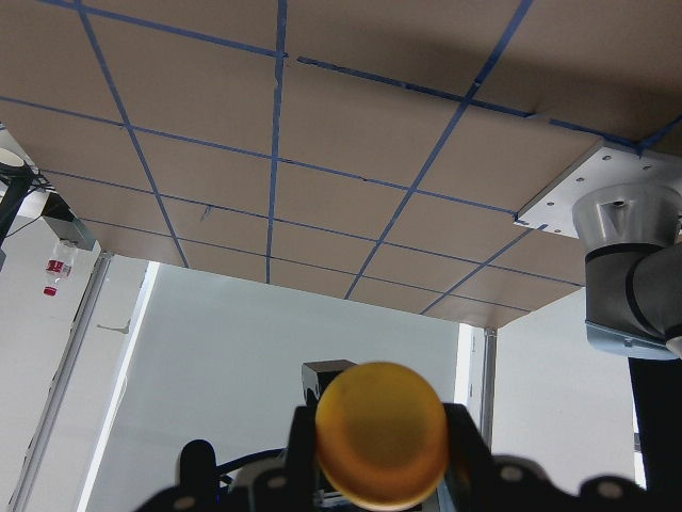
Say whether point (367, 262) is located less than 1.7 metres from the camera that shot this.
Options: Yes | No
Yes
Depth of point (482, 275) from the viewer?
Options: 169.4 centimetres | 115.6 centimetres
115.6 centimetres
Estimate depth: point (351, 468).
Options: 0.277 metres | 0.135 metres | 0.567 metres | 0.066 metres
0.135 metres
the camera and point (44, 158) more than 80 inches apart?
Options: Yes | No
No
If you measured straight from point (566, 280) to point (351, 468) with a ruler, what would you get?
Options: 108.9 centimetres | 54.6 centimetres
108.9 centimetres
